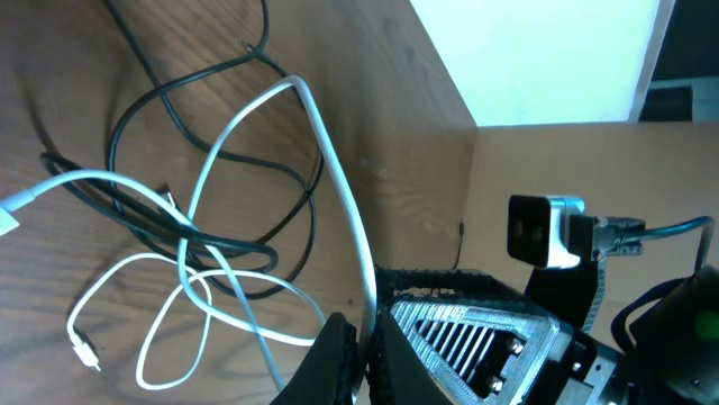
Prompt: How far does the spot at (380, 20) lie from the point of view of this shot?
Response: 54.5 centimetres.

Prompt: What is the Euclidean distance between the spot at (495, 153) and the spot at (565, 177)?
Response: 18.3 centimetres.

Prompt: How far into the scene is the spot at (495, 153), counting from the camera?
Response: 98.8 centimetres.

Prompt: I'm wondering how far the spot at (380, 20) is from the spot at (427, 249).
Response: 45.1 centimetres.

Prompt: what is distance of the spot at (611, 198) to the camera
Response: 82.6 centimetres.

